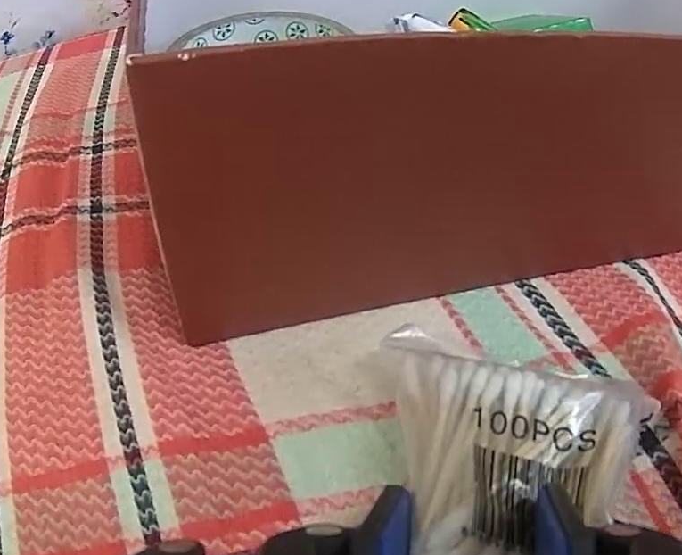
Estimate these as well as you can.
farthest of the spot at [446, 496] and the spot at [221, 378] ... spot at [221, 378]
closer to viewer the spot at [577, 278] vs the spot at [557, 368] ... spot at [557, 368]
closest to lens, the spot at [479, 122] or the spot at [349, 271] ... spot at [479, 122]
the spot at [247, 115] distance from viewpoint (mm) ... 163
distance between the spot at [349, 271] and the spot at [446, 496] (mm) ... 86
